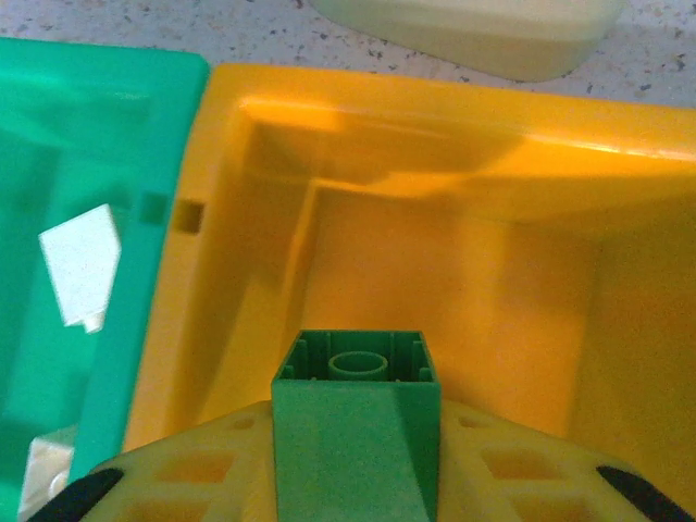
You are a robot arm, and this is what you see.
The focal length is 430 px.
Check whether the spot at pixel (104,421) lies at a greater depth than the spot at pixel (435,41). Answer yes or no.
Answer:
No
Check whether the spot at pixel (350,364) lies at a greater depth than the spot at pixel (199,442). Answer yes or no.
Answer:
Yes
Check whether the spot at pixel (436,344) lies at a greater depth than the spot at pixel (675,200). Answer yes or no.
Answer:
Yes
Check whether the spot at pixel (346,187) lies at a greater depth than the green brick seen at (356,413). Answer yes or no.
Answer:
Yes
